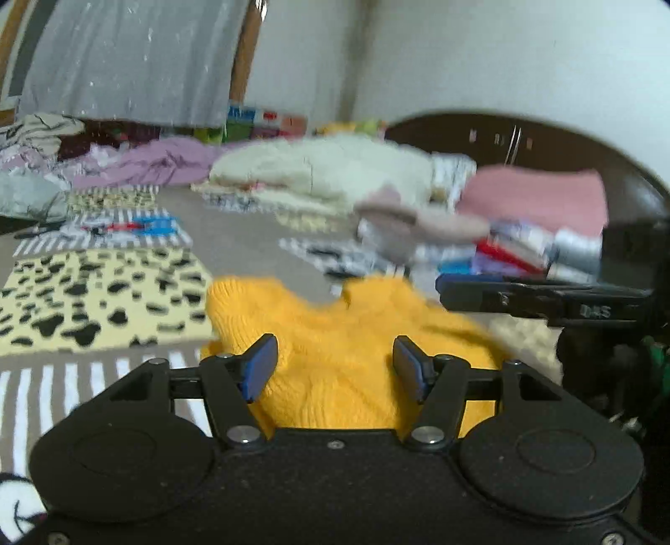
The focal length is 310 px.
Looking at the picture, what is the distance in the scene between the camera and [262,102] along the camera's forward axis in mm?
1567

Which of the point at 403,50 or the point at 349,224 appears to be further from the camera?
the point at 403,50

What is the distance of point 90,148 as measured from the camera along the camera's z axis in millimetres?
842

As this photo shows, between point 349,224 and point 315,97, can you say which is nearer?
point 349,224

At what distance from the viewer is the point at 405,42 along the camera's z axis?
1.469 m

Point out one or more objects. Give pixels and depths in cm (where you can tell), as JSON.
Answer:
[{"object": "crumpled yellow knit garment", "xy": [335, 336]}, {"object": "patterned rug", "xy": [105, 302], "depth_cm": 26.4}]

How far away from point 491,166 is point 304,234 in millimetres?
925

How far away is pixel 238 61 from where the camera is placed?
1368 millimetres

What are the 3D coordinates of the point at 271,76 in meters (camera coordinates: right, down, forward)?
(-0.377, -1.118, 1.525)

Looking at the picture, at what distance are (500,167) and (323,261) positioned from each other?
0.963 m

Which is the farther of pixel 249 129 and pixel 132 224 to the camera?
pixel 249 129

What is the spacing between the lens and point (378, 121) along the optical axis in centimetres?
161.2

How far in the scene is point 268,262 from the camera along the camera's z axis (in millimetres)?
475

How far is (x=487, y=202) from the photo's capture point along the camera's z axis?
3.288 feet

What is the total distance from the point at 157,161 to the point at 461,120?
4.380ft

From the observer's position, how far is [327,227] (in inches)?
30.25

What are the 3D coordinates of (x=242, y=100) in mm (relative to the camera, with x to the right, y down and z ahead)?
(-519, -930, 1478)

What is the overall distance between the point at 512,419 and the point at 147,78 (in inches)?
66.24
